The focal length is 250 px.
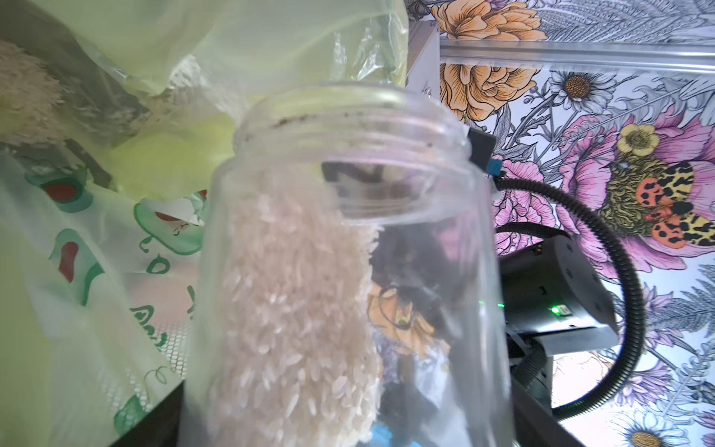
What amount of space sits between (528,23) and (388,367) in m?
0.700

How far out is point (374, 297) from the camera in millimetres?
60

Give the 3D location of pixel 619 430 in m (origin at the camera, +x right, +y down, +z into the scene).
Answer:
(0.637, 0.472, 0.592)

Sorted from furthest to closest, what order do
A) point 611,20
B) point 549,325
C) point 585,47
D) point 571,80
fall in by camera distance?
point 571,80 > point 585,47 > point 611,20 > point 549,325

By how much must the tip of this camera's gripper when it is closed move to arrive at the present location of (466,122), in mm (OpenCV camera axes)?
(318, -290, 588)

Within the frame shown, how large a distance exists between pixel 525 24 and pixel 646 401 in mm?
818

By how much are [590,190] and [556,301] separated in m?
0.579

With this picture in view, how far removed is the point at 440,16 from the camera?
55.2cm

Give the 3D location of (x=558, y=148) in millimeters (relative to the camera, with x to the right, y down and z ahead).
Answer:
(491, -149, 589)

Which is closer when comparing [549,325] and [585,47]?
[549,325]

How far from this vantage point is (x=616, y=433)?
0.594 meters

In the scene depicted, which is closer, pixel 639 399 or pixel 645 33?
pixel 645 33

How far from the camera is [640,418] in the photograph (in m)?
0.570

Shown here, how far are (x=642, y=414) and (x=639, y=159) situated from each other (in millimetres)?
536

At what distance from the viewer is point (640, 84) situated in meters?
0.514

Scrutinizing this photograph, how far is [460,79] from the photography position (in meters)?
0.683

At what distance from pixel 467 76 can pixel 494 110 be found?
11.4 centimetres

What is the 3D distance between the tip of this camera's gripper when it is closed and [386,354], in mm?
51

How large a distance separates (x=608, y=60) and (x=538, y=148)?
0.191 meters

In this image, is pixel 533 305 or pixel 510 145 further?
pixel 510 145

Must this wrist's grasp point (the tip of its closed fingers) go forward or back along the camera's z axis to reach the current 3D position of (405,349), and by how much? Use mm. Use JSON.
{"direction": "back", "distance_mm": 43}

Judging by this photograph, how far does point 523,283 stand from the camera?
0.181m

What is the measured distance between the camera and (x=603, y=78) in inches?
21.29

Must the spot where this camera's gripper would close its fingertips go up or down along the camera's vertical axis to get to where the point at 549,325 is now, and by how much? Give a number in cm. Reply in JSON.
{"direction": "down", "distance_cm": 2.1}

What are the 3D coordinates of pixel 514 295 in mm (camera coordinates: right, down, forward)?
(122, 55, 186)

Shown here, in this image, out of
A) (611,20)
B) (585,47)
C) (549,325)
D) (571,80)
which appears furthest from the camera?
(571,80)

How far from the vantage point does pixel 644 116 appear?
1.688 ft
